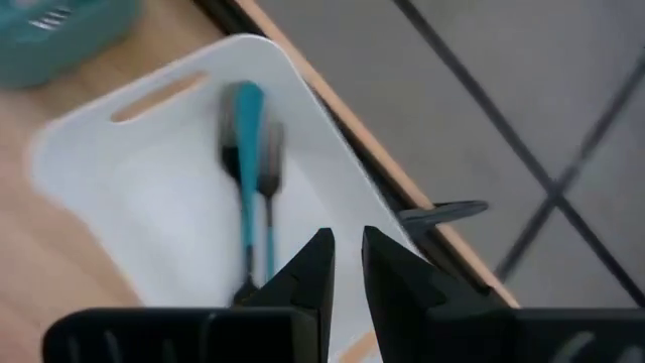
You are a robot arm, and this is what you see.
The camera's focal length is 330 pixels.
If you measured from the camera, would the point at x=623, y=101 or the point at x=575, y=259 be closer? Return JSON.
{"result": "point at x=575, y=259"}

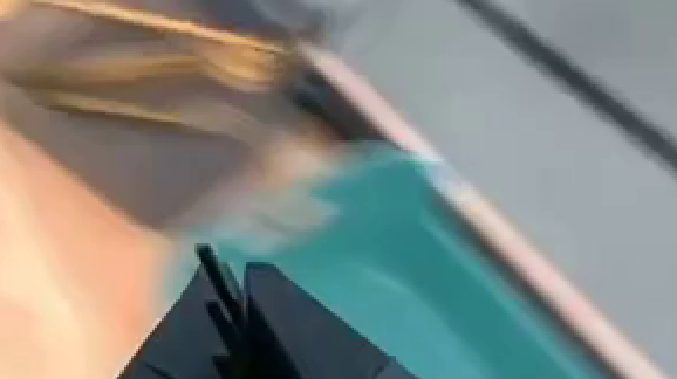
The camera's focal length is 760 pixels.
If you measured from the camera, would the point at x=593, y=106 or the point at x=57, y=258 be closer? Return JSON.
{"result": "point at x=57, y=258"}

